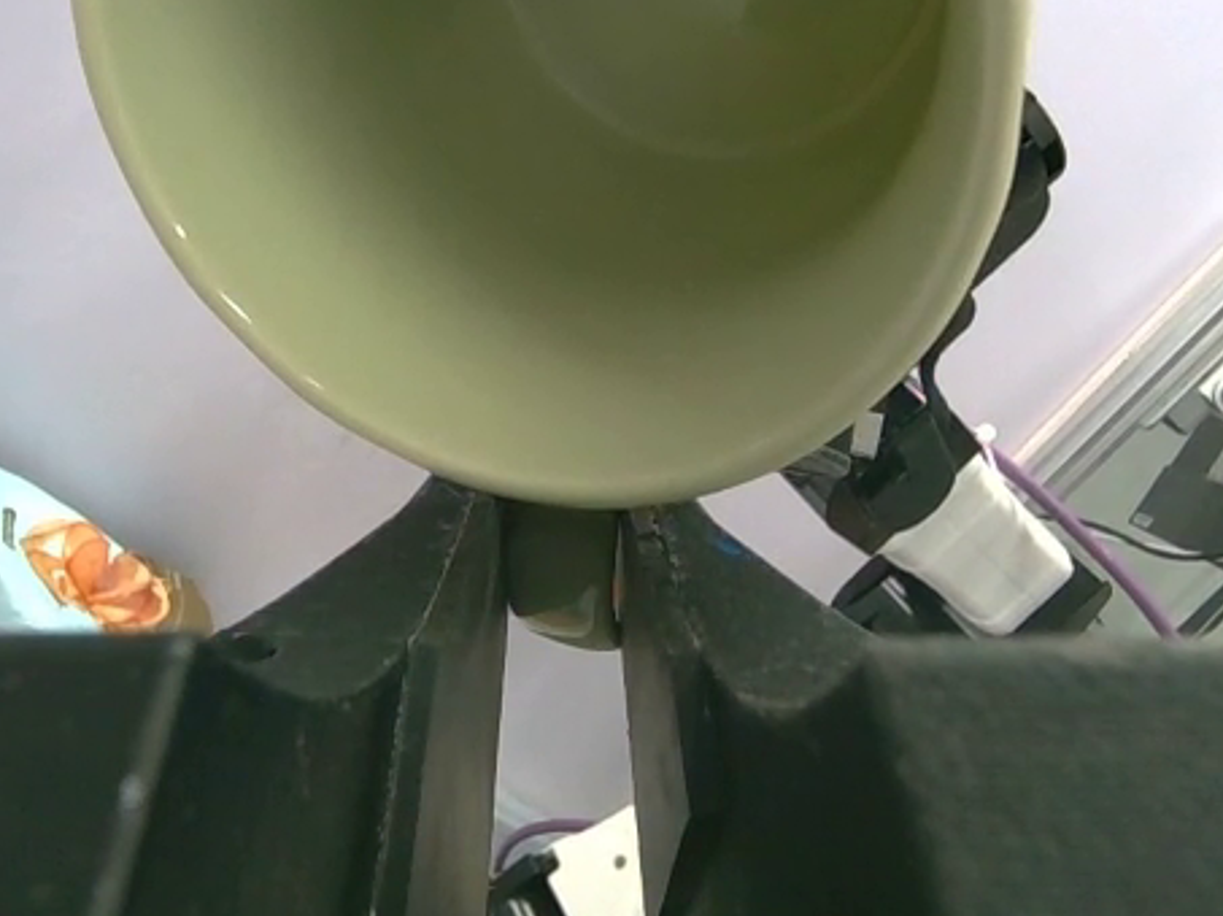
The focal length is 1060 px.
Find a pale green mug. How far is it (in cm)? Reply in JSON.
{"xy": [554, 22], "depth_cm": 15.3}
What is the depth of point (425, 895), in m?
0.07
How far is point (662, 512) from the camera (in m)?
0.11
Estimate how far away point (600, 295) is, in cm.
13.4
